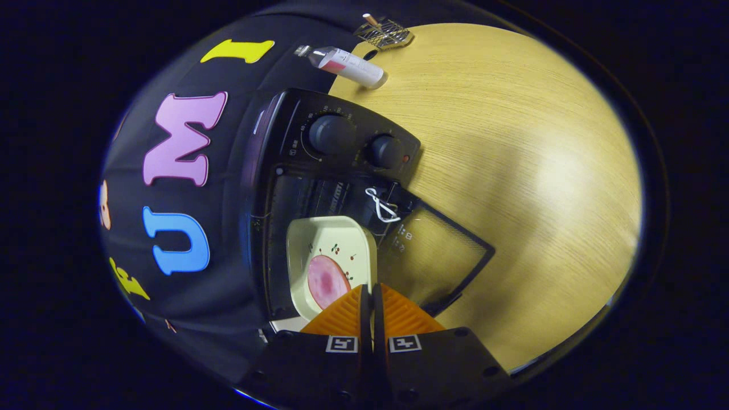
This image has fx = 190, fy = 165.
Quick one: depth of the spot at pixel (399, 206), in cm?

21.5

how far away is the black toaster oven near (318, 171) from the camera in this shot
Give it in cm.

15.1

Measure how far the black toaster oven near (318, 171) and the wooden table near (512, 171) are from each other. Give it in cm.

20.2

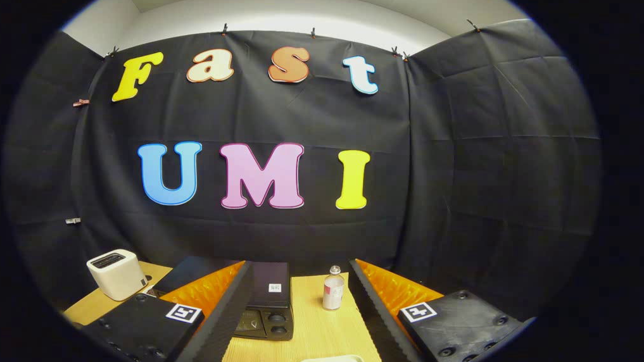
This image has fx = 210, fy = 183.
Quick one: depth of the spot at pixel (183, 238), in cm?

75.8

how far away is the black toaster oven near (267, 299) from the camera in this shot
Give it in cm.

36.9

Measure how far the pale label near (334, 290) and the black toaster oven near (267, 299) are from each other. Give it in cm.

23.5

